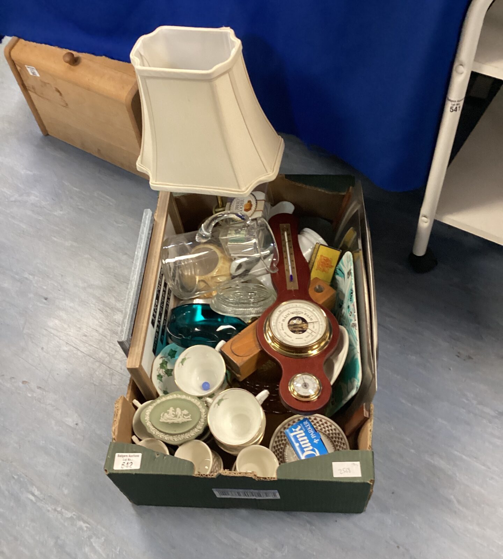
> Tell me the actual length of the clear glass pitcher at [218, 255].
19.4 cm
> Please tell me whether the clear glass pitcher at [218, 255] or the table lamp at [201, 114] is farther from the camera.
The clear glass pitcher
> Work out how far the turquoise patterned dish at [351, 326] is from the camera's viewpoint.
114.5 cm
